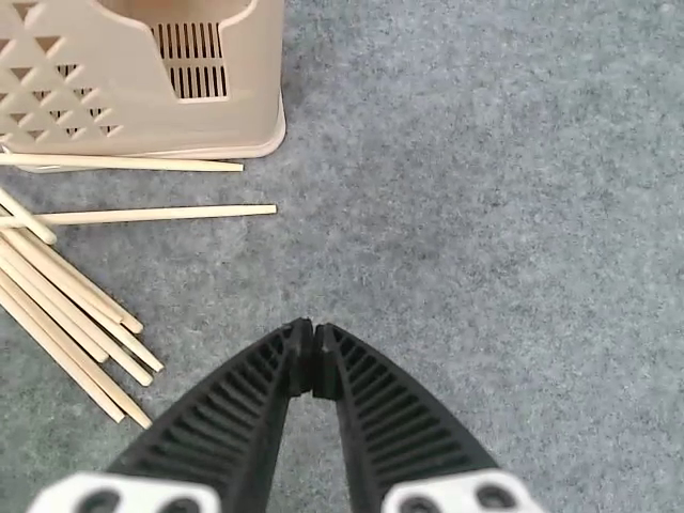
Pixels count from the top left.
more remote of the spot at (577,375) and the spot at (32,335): spot at (577,375)
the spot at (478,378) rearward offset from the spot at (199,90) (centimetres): 4
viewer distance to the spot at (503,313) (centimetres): 27
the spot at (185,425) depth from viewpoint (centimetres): 9
